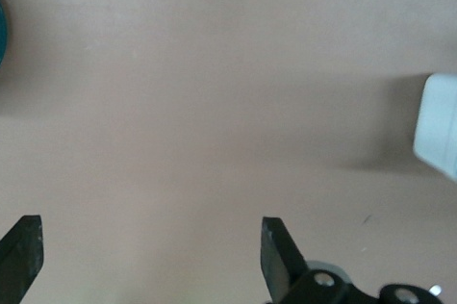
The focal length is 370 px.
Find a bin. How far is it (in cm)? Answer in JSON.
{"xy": [443, 120], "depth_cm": 54.1}
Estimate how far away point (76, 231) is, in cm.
69.4
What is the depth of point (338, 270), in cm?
66.7
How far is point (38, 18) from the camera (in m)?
0.629
